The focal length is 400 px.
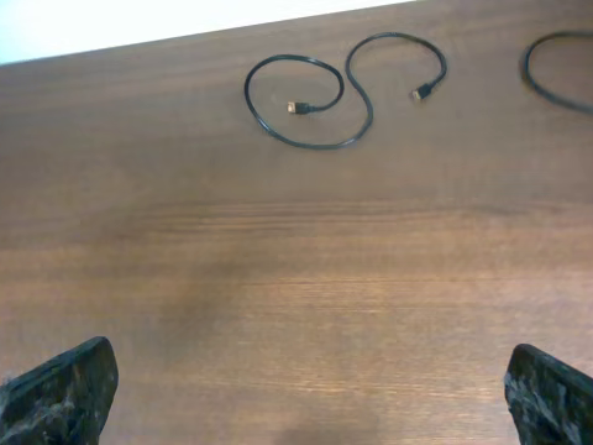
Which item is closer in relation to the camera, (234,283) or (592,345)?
(592,345)

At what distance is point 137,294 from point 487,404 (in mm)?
383

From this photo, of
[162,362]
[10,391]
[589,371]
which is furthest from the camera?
[162,362]

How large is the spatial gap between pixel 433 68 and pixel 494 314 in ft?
1.171

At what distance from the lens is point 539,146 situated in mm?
455

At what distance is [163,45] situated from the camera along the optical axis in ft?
2.420

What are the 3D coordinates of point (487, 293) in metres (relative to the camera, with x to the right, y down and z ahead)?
(0.188, 0.070, 0.385)

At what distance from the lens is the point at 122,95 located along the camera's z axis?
684mm

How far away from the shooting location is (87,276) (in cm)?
50.7

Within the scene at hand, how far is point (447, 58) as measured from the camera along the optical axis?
56.1cm

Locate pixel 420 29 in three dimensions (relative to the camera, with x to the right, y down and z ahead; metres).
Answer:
(0.192, -0.299, 0.606)

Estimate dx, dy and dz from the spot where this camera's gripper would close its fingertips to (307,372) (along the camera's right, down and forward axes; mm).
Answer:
(6, 110, 292)

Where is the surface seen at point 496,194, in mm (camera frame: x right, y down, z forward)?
(223, -31, 436)

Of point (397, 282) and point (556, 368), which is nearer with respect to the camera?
point (556, 368)

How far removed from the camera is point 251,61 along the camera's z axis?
0.655m

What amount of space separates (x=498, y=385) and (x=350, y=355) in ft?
0.437

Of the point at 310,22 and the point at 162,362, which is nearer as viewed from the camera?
the point at 162,362

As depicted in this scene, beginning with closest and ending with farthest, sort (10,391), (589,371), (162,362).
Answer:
(10,391)
(589,371)
(162,362)

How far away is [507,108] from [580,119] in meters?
0.082

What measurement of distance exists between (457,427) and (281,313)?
19.4 centimetres

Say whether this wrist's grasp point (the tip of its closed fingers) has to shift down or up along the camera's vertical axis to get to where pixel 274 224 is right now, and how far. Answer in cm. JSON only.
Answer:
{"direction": "up", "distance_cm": 3.2}

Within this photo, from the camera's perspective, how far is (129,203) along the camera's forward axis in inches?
21.82

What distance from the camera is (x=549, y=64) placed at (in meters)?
0.514

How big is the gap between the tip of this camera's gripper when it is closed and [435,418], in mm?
305

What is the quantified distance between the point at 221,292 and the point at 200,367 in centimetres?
8.2

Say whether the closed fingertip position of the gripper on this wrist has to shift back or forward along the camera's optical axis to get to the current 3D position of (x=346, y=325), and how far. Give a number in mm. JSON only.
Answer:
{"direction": "forward", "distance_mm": 306}

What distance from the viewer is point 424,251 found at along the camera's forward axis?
0.422 m
